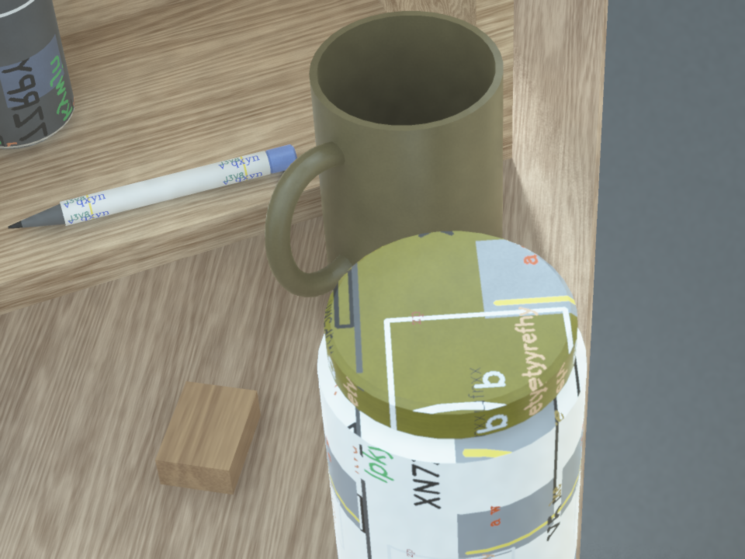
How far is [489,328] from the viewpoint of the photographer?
0.500 metres

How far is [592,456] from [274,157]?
0.846 metres

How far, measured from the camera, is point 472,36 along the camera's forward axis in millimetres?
663

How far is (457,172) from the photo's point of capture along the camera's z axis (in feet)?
2.100

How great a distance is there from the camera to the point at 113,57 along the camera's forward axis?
808 millimetres

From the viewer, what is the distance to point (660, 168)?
70.45 inches

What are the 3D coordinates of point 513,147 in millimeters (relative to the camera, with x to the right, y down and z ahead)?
(65, -61, 773)

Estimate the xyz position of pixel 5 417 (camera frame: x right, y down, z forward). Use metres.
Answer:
(-0.147, 0.055, 0.672)

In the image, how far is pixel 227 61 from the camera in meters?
0.802

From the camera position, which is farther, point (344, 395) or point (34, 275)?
point (34, 275)

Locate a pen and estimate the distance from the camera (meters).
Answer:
(163, 188), 0.725 meters

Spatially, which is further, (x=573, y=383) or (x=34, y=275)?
(x=34, y=275)

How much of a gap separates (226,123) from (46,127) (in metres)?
0.081

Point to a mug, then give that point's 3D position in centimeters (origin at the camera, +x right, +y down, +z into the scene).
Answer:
(390, 161), at (0.7, -4.4, 63.1)

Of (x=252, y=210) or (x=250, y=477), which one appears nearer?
(x=250, y=477)

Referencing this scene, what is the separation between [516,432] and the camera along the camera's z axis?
1.615 ft

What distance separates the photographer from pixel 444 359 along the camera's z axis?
492mm

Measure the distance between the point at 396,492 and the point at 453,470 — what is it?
0.076 ft

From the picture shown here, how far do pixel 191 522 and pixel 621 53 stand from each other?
4.577 feet
